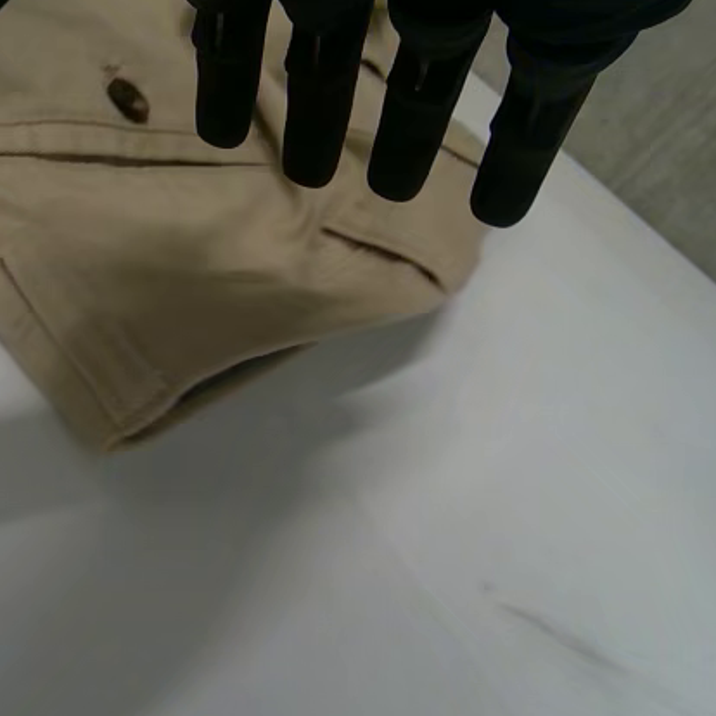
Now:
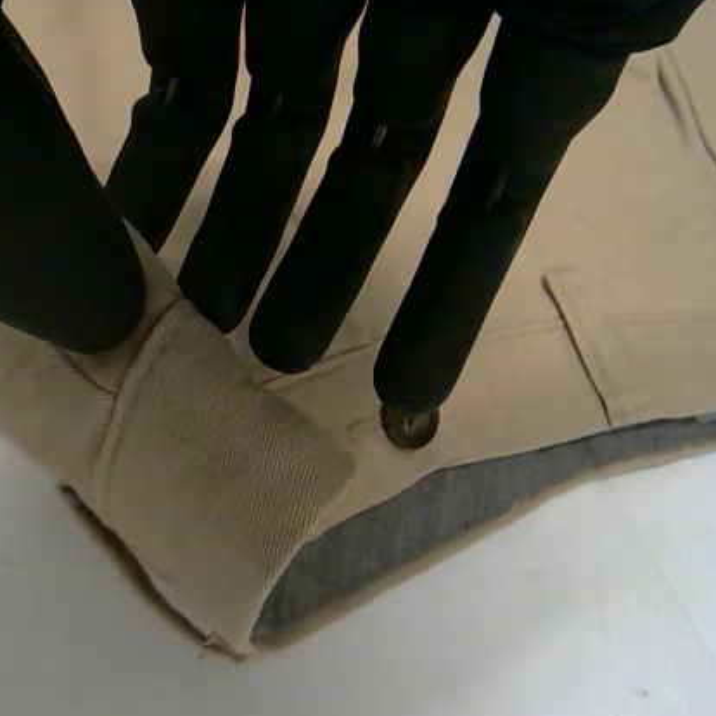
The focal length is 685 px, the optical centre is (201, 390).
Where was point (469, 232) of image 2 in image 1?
moved
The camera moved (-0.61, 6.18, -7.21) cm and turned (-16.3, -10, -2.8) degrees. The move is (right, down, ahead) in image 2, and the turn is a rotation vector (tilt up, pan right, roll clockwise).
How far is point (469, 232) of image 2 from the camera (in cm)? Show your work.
Same point in image 1: it moved, so can't triangulate
Estimated depth ≈ 12.0 cm
